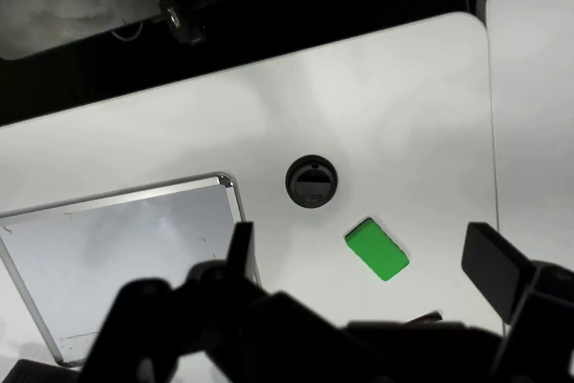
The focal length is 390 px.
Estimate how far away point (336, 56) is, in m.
0.53
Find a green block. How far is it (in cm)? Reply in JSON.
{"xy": [370, 242], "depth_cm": 61.5}
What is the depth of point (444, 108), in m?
0.56
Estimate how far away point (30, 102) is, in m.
1.20
